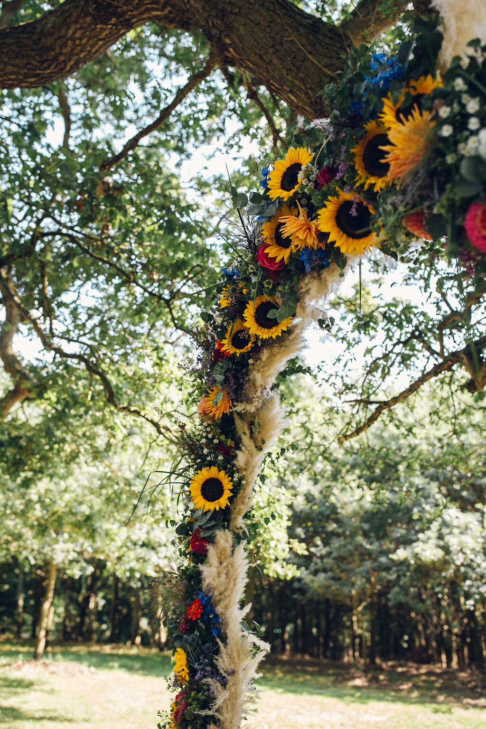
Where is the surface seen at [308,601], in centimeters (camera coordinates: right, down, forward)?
(196, 710, 1580)

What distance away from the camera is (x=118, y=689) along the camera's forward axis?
10062 mm

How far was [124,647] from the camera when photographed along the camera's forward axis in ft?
57.6

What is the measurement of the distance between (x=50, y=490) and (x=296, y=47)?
309 inches

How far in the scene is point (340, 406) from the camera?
4414 millimetres

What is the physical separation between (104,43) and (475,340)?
9.75 ft

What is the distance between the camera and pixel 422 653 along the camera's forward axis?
13.1 m

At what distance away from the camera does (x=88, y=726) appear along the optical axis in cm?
740

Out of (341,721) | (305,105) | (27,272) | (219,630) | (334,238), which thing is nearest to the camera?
(334,238)

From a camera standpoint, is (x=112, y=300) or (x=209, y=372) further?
(x=112, y=300)

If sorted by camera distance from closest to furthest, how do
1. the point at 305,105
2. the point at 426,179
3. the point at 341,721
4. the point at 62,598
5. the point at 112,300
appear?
the point at 426,179 < the point at 305,105 < the point at 112,300 < the point at 341,721 < the point at 62,598

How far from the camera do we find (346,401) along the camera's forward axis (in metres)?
3.88

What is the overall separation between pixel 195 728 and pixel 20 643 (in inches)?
706

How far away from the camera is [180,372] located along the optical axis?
523 cm

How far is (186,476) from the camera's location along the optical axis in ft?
8.21

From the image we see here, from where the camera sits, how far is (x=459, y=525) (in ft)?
29.4

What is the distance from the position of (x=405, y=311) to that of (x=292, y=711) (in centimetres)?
776

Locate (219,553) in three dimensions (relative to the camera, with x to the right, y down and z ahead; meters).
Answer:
(-0.09, 0.76, 2.12)

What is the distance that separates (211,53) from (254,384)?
2291mm

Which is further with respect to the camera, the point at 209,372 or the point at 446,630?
the point at 446,630

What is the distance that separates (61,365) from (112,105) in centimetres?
255

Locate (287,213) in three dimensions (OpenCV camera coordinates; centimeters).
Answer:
(17, -56, 196)

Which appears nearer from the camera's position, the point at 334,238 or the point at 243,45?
the point at 334,238
